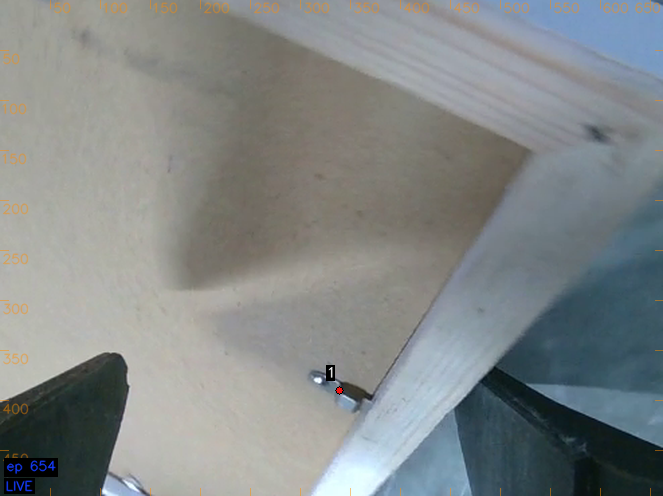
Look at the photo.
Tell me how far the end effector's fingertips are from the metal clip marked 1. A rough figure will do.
around 0.02m

